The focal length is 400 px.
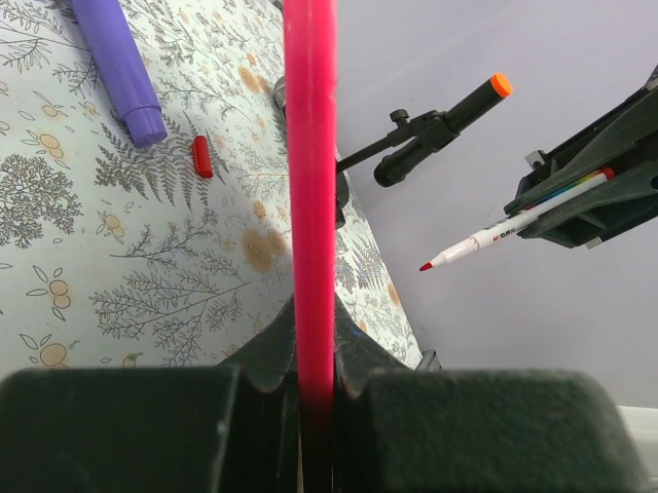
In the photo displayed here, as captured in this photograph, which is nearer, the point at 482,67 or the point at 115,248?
the point at 115,248

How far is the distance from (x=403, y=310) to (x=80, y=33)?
0.59 metres

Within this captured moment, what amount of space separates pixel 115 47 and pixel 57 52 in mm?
38

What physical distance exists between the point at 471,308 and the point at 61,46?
2.214 ft

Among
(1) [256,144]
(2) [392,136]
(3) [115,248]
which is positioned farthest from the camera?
(2) [392,136]

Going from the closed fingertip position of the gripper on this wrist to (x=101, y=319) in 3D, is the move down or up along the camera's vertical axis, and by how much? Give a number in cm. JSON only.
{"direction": "down", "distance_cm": 2.3}

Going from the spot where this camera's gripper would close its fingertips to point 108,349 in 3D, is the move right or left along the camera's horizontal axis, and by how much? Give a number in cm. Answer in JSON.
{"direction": "left", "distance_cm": 12.0}

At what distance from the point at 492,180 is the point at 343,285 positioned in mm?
344

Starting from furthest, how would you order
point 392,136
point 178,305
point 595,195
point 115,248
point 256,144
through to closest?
1. point 392,136
2. point 256,144
3. point 178,305
4. point 115,248
5. point 595,195

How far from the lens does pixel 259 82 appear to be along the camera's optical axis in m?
0.56

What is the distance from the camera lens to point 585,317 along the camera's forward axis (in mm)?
645

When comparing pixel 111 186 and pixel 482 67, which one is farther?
pixel 482 67

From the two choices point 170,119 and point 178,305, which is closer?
point 178,305

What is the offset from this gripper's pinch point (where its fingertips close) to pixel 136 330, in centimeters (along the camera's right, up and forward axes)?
(-11.3, -3.2, 10.0)

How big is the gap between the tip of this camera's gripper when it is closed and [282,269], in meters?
0.28

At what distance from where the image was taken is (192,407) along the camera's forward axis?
33 mm

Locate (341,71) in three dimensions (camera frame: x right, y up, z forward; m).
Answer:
(0.041, 0.350, 0.785)

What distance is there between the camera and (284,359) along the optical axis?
8.3cm

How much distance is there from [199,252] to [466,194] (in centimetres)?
52.8

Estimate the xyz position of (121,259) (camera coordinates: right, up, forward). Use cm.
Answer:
(-12.9, -0.6, 25.9)

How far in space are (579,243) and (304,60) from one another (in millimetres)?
287

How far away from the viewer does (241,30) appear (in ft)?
1.87

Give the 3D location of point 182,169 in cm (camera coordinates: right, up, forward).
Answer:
(-11.9, 6.9, 34.5)

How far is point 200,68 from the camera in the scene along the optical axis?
17.15 inches

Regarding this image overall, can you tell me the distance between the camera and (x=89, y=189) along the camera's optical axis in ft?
0.85

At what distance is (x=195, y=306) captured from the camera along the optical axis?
300 mm

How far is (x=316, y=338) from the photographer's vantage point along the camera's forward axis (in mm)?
68
